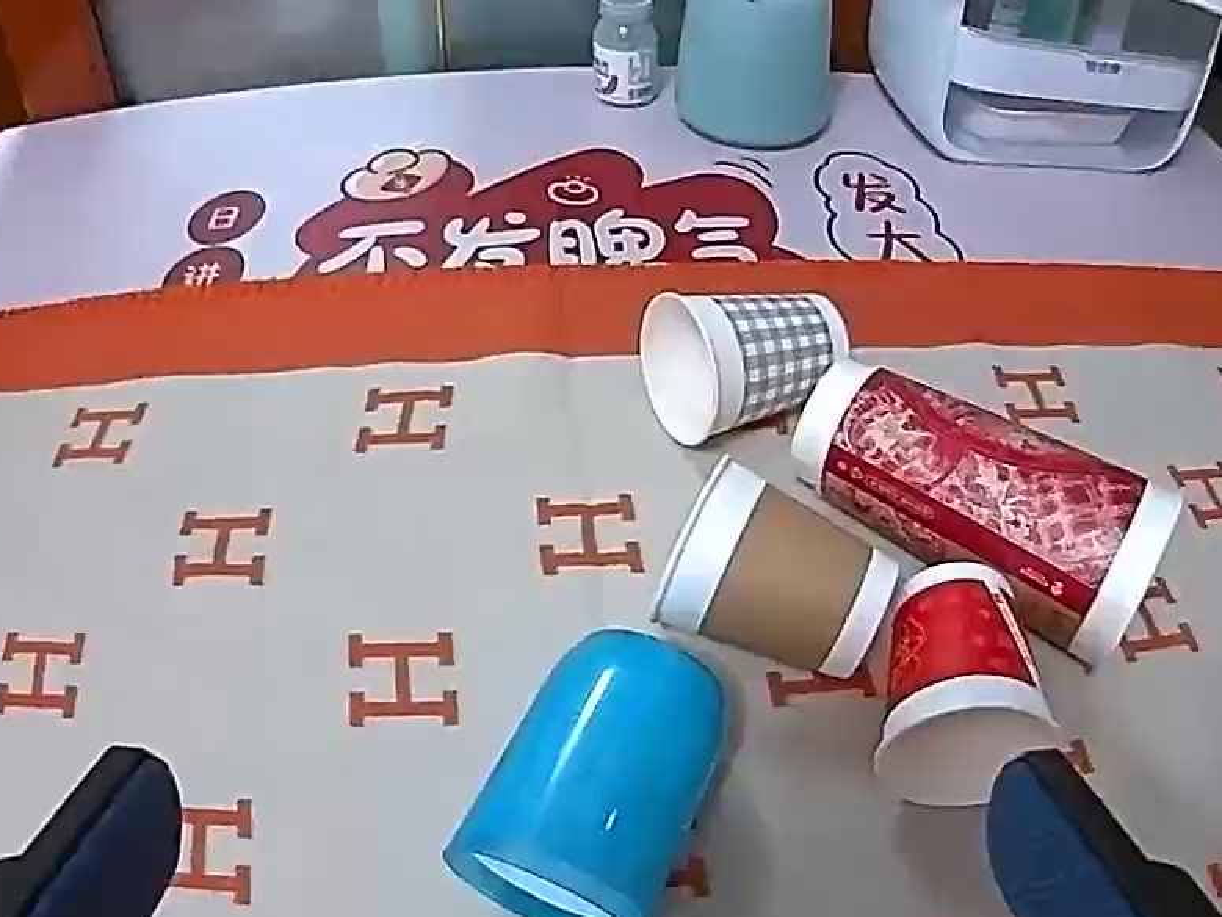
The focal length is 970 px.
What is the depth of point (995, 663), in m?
0.331
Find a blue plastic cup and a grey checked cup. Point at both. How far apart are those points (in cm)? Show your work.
Blue plastic cup: at (591, 789), depth ~ 31.4 cm
Grey checked cup: at (763, 358), depth ~ 45.2 cm
Gap in the image plane ~ 18.4 cm
Depth gap = 45.2 - 31.4 = 13.8 cm
Distance = sqrt(gap in the image plane**2 + depth gap**2) = sqrt(18.4**2 + 13.8**2) = 23.0 cm
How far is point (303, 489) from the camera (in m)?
0.472
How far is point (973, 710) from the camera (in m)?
0.317
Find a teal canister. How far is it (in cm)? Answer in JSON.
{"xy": [755, 44], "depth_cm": 61.6}
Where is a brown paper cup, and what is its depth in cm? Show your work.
Position in the image: (776, 569)
Opposite edges: (679, 534), (880, 625)
Size in pixels = sqrt((880 - 679)**2 + (625 - 534)**2) = 221 px
Physical size ~ 8.8 cm
Distance = focal length * physical size / size in pixels = 970 * 8.8 / 221 = 38.6 cm
